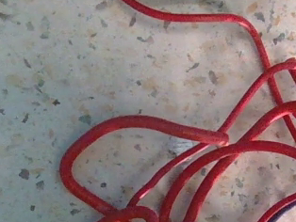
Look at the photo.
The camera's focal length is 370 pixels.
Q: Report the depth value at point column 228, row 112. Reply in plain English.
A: Looking through the camera, point column 228, row 112 is about 0.100 meters away.
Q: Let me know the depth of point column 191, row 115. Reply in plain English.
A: The distance from the camera to point column 191, row 115 comes out to 0.097 meters.
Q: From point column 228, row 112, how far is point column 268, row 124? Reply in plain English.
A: Taking depth into account, point column 228, row 112 and point column 268, row 124 are 0.011 meters apart.
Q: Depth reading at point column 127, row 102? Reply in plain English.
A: Point column 127, row 102 sits 0.094 meters from the camera.
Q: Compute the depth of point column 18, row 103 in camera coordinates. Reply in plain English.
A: The camera is separated from point column 18, row 103 by 0.088 meters.
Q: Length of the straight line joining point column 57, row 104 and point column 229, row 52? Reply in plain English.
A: The Euclidean distance from point column 57, row 104 to point column 229, row 52 measures 0.047 meters.
